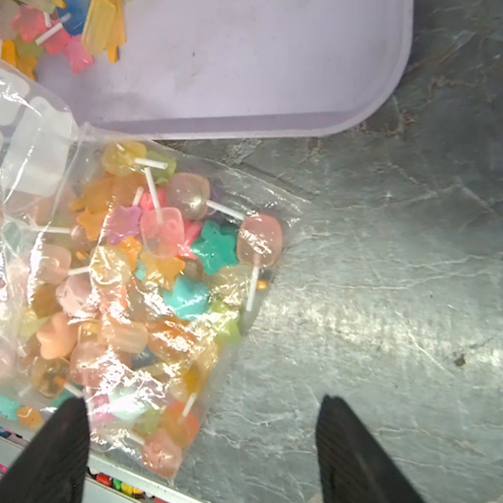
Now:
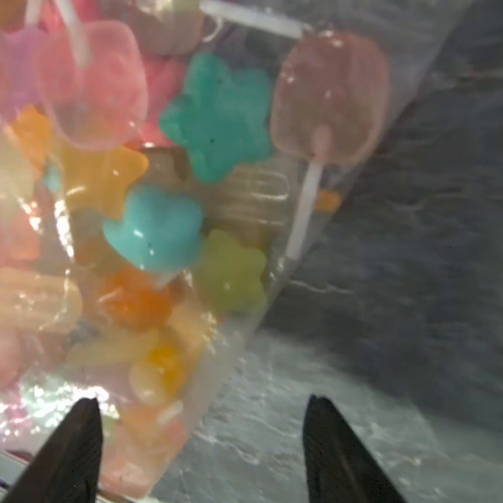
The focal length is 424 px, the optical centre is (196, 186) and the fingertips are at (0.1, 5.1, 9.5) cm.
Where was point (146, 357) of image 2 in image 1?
[178, 369]
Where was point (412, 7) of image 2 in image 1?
[289, 208]
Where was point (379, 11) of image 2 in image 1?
[278, 207]
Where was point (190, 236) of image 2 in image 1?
[203, 301]
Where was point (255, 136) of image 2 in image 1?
[230, 255]
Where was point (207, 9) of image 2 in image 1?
[209, 204]
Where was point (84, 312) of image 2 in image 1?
[148, 341]
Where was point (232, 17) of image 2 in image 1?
[217, 208]
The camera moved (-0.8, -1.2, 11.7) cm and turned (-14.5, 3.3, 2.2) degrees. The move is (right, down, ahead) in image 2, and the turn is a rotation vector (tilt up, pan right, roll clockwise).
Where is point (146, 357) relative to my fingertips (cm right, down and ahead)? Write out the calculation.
Same point in image 1: (178, 369)
Lens distortion: small, but non-square pixels can throw off triangulation
Depth: about 11.1 cm
Right of the camera: about -1.3 cm
Down from the camera: about 4.2 cm
From the fingertips = (right, down, depth) - fingertips = (-1.3, 4.2, 11.1) - (0.1, 5.1, 9.5) = (-1.4, -0.9, 1.6) cm
If I closed now, would that point be between the fingertips? no
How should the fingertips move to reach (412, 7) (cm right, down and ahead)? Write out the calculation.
Same point in image 1: (289, 208)
Lens distortion: small
With the camera's turn undone = (289, 208) rotated by (14.5, -3.3, -2.2) degrees = (264, 97)
Disparity in x = 264 - 412 = -148 px
Pixels from centre = 264 - 196 = 68 px
Depth = (focal length * move right - pixels from centre * move ahead) / disparity = (424 * (-0.8) - 68 * 11.7) / (-148) = (-339.2 - 795.6) / (-148) = -1134.8 / (-148) = 7.7 cm
Right of the camera: about 3.9 cm
Down from the camera: about -3.0 cm
From the fingertips = (right, down, depth) - fingertips = (3.9, -3.0, 7.7) - (0.1, 5.1, 9.5) = (3.8, -8.1, -1.8) cm
If I closed now, would that point be between the fingertips? no
